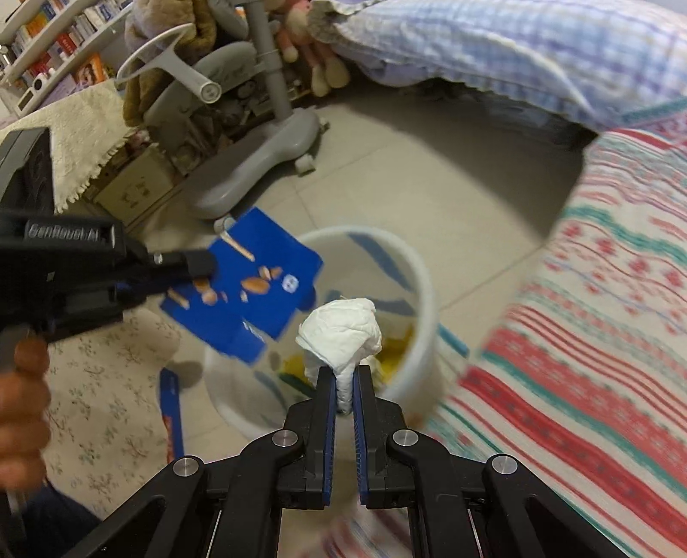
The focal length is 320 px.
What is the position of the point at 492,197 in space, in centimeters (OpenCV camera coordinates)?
(32.8, -20.8, 64.2)

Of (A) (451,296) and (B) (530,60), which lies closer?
(B) (530,60)

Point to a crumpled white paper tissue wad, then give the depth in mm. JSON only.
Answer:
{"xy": [343, 335], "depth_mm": 104}

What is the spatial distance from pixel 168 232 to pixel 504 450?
4.124ft

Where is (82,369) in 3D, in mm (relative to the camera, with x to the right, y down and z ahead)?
(-431, 130, 379)

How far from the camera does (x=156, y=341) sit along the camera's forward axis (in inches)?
20.17

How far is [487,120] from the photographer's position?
0.827 metres

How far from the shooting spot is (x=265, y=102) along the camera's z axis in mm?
1228

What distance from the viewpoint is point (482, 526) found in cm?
4.8

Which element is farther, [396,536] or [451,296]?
[451,296]

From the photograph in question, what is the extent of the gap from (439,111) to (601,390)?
1073mm

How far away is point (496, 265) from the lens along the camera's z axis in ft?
1.796

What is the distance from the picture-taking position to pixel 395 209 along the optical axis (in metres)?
0.720

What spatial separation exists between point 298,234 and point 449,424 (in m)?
0.697

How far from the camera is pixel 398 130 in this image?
937 mm

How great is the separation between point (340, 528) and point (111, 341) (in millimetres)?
542

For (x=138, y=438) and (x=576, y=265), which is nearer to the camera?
(x=576, y=265)

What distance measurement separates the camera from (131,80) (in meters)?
0.626
